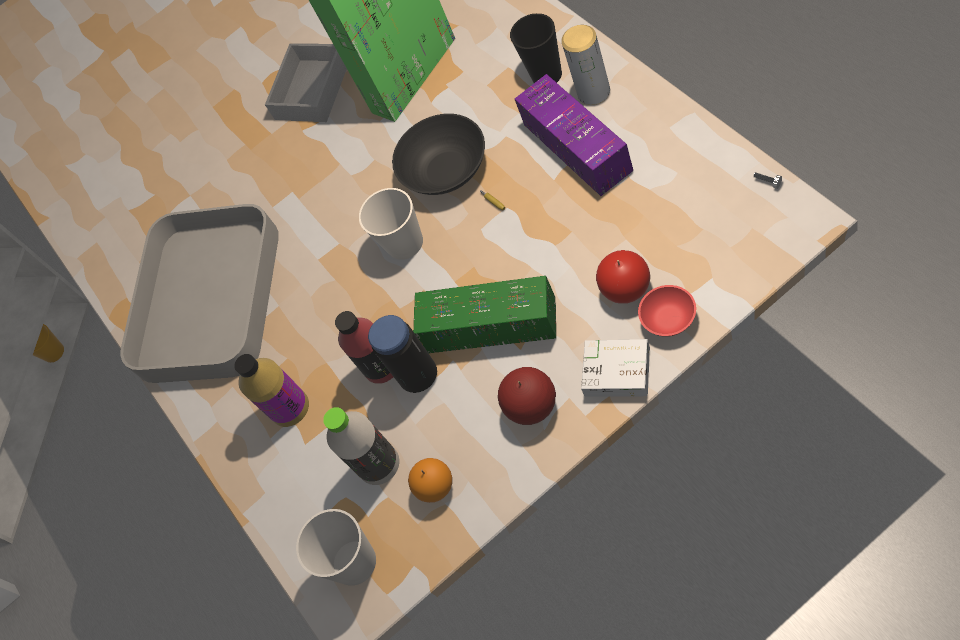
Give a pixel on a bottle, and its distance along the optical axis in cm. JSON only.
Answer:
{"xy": [361, 446], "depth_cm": 146.3}

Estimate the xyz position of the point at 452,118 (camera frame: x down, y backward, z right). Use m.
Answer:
(-0.322, -1.787, -0.044)

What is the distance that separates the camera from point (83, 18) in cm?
222.1

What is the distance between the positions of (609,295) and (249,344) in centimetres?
55.1

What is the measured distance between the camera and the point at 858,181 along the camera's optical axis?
236.7cm

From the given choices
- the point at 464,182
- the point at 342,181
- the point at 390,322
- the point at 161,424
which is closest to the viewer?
the point at 390,322

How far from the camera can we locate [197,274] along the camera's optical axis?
1827 millimetres

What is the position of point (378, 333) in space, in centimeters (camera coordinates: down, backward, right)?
(1.8, -151.4, -13.7)

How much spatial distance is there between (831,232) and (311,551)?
834 mm

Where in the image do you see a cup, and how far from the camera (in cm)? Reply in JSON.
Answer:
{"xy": [335, 548], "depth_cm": 152.1}

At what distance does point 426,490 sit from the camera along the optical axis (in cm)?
148.6

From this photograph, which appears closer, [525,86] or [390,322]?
[390,322]

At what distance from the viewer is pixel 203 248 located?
1850mm

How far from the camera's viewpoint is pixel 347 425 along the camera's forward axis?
1.446 m

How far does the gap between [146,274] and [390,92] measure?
49.6cm

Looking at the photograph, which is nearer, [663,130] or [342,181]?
[663,130]

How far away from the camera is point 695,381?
2.253m

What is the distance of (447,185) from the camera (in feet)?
5.815

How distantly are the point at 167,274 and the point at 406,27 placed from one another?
0.562 metres
